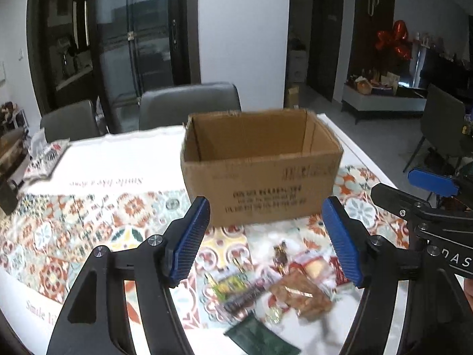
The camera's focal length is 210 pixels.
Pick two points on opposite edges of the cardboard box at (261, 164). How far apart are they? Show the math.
Physical span ≈ 20.0 cm
Opposite edges: (259, 112), (265, 222)
Span in the image = √((265 − 259)² + (222 − 112)²) = 110 px
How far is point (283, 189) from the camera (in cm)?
30.3
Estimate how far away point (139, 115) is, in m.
0.635
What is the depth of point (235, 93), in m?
0.704
